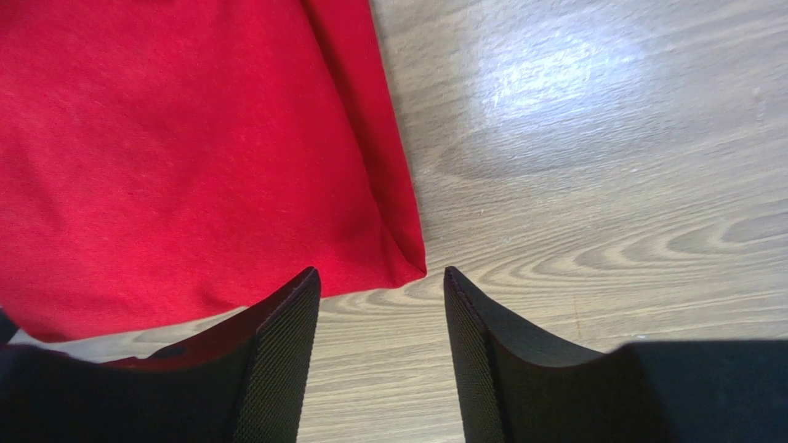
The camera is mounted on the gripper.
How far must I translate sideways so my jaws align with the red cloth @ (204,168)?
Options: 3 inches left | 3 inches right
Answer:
3 inches left
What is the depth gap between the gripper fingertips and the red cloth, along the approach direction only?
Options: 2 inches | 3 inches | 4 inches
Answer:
2 inches
